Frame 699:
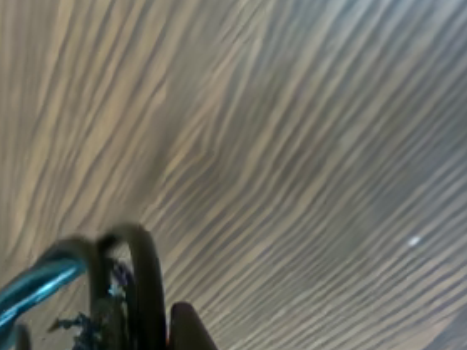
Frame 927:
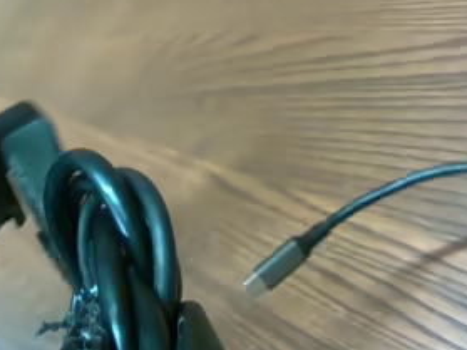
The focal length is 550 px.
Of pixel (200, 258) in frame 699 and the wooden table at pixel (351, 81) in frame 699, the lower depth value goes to the wooden table at pixel (351, 81) in frame 699.
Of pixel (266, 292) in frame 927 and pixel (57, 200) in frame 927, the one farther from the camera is pixel (266, 292) in frame 927.
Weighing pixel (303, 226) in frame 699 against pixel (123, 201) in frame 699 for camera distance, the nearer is pixel (303, 226) in frame 699.
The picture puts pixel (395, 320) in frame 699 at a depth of 0.180 metres.
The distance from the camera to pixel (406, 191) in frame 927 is 0.311 metres.
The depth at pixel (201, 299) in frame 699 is 0.235 metres.
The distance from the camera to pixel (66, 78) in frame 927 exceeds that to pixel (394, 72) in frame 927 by 0.326 metres.
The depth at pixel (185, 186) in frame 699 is 0.205 metres.
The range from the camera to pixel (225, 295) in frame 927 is 0.353 metres.
